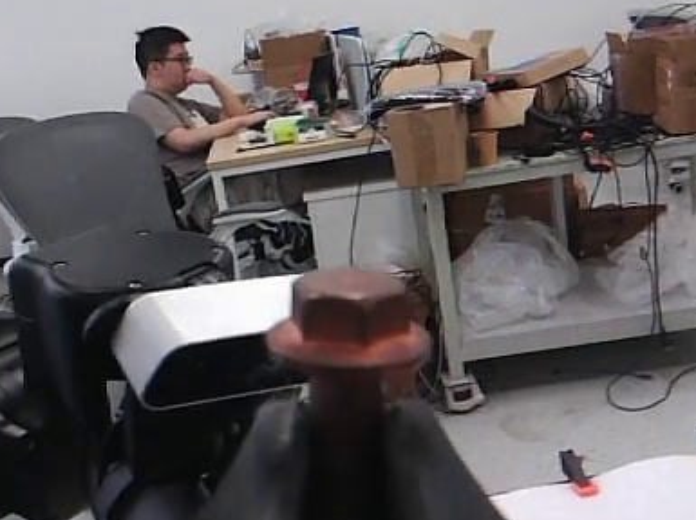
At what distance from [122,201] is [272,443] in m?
2.44

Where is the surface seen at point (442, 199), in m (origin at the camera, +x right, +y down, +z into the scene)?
(0.260, -0.168, 2.434)

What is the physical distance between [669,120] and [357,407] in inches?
96.56

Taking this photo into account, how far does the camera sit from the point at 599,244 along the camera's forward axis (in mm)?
2938

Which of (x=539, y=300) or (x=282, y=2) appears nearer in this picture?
(x=539, y=300)

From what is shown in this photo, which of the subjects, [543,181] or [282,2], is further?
[282,2]

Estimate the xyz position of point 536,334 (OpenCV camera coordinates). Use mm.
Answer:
(550, 219, 2594)

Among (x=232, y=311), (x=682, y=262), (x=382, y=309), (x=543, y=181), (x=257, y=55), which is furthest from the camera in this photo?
(x=257, y=55)

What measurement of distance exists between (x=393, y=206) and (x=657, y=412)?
101.3 cm

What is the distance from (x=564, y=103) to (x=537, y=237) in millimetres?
507

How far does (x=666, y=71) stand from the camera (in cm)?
233.8

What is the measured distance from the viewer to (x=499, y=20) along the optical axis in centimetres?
413.1

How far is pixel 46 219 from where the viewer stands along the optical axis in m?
2.32

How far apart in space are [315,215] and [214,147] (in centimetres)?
59.0

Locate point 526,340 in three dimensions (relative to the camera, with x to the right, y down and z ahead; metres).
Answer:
(0.525, 0.236, 2.601)

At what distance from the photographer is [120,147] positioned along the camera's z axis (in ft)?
8.38

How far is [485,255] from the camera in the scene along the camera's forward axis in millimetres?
2724

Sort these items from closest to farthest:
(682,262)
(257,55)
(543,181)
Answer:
1. (682,262)
2. (543,181)
3. (257,55)

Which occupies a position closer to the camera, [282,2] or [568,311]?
[568,311]

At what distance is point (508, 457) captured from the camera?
2304 millimetres

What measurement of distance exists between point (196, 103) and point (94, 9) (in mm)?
745

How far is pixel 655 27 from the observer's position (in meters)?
2.48

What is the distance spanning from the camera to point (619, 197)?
2.82 meters
